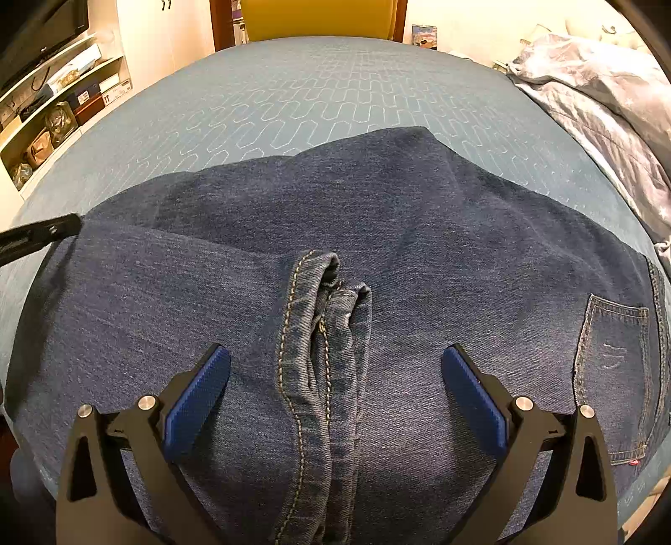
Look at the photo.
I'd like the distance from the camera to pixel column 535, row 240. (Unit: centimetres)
around 12.6cm
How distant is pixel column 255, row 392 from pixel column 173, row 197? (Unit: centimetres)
around 13.4cm
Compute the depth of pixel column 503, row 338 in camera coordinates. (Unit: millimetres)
around 102mm
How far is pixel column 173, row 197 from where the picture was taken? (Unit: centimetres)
around 14.1cm
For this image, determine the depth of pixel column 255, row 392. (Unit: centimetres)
around 9.3cm
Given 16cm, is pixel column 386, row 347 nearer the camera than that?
yes
